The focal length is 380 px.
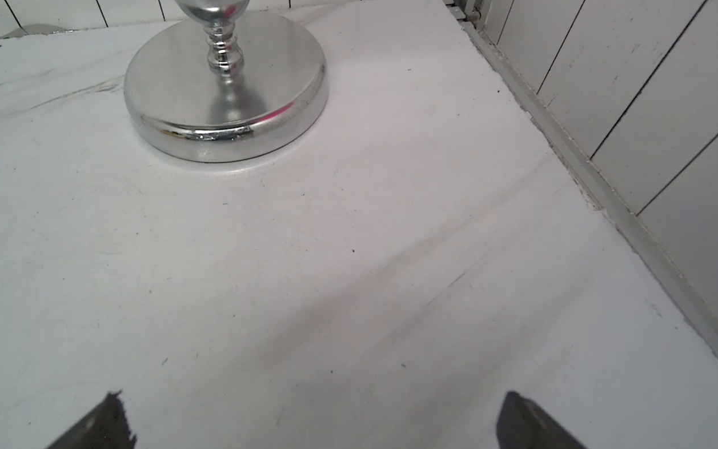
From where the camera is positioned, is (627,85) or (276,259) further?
(627,85)

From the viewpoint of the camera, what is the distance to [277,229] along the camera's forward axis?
8.52 inches

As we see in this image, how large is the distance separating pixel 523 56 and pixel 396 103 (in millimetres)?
143

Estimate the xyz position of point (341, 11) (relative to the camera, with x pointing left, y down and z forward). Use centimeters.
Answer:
(1.9, -19.5, 36.5)

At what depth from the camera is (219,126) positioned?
0.757 feet

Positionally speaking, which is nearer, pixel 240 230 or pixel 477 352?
pixel 477 352

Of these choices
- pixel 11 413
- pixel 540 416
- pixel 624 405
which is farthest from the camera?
pixel 624 405

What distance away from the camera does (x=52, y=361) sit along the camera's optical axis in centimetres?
16.5

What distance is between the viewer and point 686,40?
25.1cm

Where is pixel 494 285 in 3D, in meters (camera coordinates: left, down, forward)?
(-0.069, 0.029, 0.211)

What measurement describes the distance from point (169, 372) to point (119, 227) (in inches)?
3.50

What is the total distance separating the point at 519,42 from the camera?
13.95 inches

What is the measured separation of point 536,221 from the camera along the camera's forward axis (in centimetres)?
24.1

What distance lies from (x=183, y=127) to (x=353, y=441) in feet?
0.620

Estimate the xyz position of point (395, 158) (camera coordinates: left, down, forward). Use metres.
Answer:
(-0.022, -0.041, 0.256)

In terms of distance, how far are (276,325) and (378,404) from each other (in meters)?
0.057

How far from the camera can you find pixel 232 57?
0.254m

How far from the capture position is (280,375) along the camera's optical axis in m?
0.173

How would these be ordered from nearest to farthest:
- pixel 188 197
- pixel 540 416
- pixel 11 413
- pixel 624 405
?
1. pixel 540 416
2. pixel 11 413
3. pixel 624 405
4. pixel 188 197

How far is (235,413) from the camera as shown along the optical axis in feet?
0.534

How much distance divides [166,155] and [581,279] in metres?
0.257

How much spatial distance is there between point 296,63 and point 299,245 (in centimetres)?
13.6

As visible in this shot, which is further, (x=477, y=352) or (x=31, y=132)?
(x=31, y=132)
